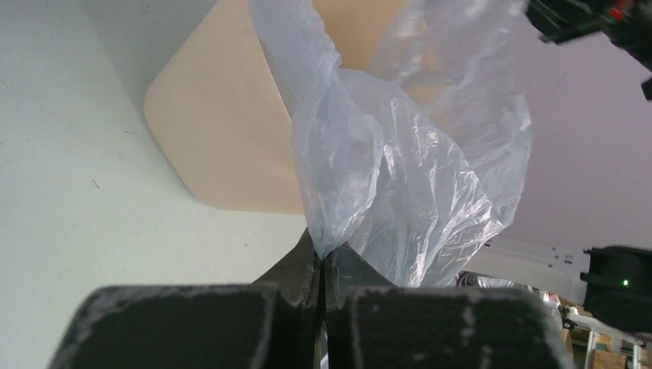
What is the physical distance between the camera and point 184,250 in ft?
1.336

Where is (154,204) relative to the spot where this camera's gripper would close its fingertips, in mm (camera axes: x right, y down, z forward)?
(-201, 5, 237)

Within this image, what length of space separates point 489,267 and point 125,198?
1.684 feet

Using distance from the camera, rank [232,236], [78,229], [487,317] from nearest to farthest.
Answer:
[487,317] < [78,229] < [232,236]

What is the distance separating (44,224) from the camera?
12.46 inches

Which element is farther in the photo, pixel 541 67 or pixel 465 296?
pixel 541 67

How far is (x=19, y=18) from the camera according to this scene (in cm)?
31.6

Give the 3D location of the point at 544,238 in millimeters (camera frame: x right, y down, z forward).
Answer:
(505, 123, 762)

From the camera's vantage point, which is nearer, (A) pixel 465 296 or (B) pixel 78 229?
(A) pixel 465 296

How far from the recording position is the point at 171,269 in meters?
0.394

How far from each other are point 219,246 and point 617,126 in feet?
2.367

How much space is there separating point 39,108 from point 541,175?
0.846 meters

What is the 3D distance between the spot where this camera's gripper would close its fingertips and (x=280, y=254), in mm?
374

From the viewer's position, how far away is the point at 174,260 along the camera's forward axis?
398 millimetres

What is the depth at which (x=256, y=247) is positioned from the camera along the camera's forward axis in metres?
0.478

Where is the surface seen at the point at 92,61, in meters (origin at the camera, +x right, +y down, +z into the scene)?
(-0.254, -0.134, 0.353)

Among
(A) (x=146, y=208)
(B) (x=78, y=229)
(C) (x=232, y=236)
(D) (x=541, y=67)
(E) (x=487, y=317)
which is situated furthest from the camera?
(D) (x=541, y=67)

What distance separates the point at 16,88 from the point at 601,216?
94.6cm

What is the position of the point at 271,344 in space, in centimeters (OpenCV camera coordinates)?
(-0.6, 1.7, 3.6)

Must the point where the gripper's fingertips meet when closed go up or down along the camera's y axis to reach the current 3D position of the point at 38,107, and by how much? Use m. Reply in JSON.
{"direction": "up", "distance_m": 0.094}

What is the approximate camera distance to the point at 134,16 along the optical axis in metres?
0.386

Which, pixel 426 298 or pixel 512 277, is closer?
pixel 426 298

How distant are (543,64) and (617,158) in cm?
22.6

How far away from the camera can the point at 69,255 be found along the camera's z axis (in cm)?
32.8

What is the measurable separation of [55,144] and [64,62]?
0.086m

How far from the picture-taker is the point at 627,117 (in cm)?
58.7

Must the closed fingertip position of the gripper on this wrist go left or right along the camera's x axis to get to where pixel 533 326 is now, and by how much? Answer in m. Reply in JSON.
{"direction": "right", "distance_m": 0.021}
